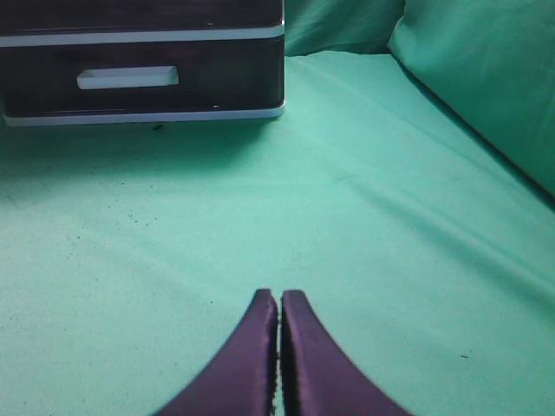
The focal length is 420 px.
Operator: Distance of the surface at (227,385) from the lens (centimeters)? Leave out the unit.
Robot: 7.1
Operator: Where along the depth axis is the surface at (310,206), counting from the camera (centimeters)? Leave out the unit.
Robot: 38.0
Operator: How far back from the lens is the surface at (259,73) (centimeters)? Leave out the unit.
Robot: 47.8
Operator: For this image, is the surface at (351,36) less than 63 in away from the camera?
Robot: Yes
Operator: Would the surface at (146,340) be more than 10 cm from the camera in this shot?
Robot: Yes
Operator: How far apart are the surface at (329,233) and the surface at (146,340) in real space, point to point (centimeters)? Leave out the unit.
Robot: 16.0
